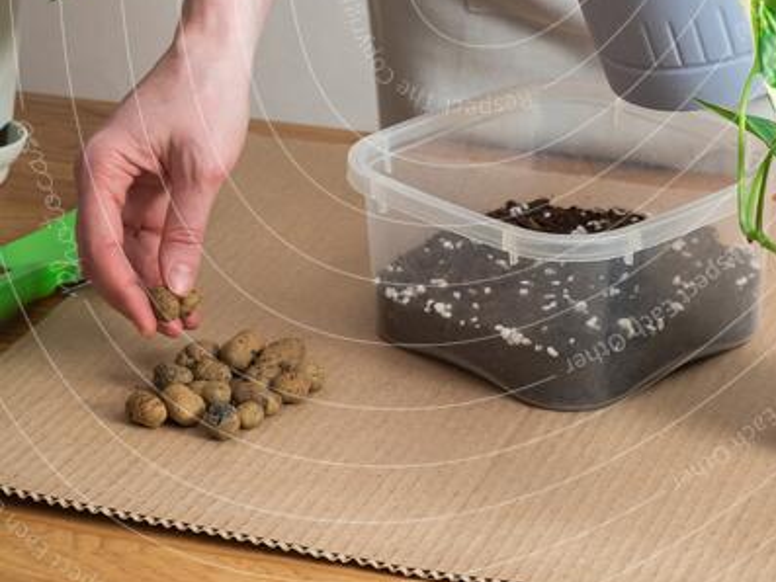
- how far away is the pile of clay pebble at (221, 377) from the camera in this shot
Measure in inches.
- Roughly 57.1 inches.
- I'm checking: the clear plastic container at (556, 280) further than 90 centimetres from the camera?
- Yes.
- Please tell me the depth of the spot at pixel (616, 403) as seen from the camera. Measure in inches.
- Roughly 56.6 inches.
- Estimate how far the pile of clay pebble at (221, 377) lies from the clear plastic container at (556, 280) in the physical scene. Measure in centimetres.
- Roughly 16.8 centimetres.
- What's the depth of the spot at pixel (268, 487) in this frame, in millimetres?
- Roughly 1382 millimetres.
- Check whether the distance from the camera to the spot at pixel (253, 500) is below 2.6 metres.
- Yes.
